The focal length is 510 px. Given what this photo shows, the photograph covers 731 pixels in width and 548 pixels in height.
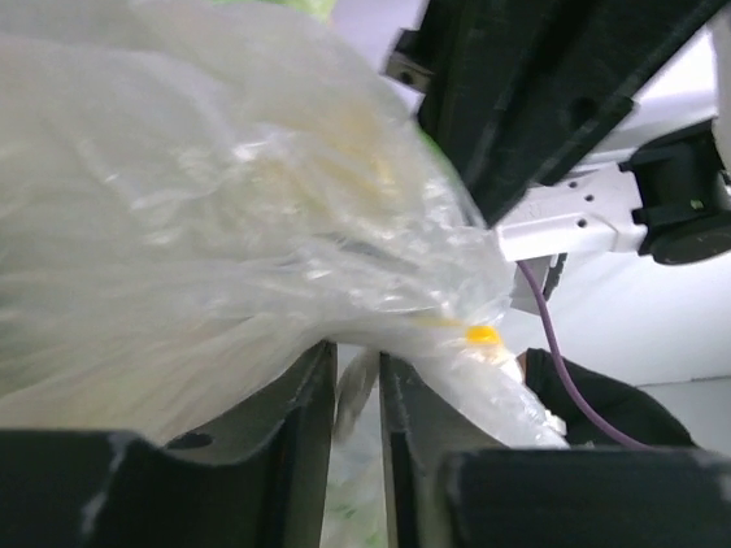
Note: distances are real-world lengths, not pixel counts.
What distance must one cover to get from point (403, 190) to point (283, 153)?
3.4cm

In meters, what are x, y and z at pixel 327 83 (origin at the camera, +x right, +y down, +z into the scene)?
(-0.011, -0.054, 0.145)

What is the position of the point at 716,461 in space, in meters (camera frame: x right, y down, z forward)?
(0.024, 0.013, 0.033)

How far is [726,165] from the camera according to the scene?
34.7cm

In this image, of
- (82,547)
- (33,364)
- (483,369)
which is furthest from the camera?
(483,369)

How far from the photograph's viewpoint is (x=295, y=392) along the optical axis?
99mm

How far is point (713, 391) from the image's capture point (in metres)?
2.462

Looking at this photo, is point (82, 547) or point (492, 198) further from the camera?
point (492, 198)

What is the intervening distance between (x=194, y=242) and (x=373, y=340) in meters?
0.053

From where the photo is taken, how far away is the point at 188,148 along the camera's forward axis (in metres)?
0.131

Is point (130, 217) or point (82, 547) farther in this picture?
point (130, 217)

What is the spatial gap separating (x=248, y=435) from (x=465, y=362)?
0.077m

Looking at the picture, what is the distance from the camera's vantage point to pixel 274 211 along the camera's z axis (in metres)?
0.136

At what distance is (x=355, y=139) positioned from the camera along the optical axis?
14.2 cm

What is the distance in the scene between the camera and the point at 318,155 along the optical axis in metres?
0.139

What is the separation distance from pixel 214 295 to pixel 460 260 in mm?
67

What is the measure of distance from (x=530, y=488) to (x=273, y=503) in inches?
1.67

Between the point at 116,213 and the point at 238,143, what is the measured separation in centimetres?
3.5

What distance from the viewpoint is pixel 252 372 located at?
0.418 ft

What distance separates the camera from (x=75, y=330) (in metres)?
0.119

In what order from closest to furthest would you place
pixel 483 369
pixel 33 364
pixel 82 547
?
pixel 82 547, pixel 33 364, pixel 483 369

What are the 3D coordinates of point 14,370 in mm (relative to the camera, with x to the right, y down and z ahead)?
(-80, 22, 116)

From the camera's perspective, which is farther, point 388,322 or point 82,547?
point 388,322
